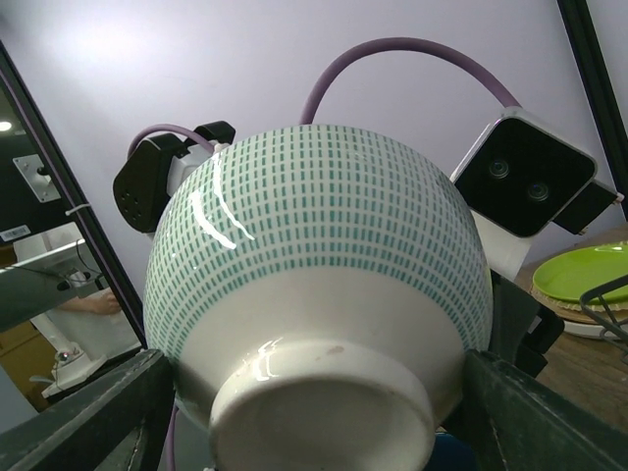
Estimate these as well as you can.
Question: How much further along its pointing direction must the tool tip go to reach the level of the dish rack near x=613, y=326?
Answer: 18.7 cm

Question: right of the claw: the dish rack?
Answer: yes

